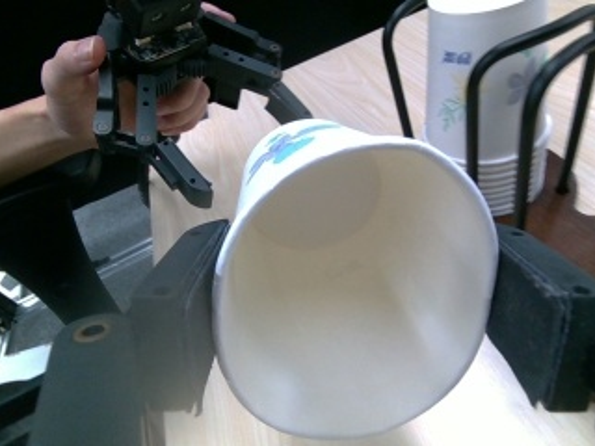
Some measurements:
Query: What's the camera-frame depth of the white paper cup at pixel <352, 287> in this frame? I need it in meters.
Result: Approximately 0.136m.
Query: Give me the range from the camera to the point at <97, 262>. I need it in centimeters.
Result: I'd say 151.4cm.
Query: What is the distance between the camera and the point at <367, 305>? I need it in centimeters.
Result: Roughly 12.2cm from the viewpoint.
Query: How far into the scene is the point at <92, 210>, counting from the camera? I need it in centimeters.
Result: Around 179.1cm.
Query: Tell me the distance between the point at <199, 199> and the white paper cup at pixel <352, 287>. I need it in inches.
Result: About 4.6in apart.
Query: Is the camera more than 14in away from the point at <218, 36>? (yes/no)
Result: no
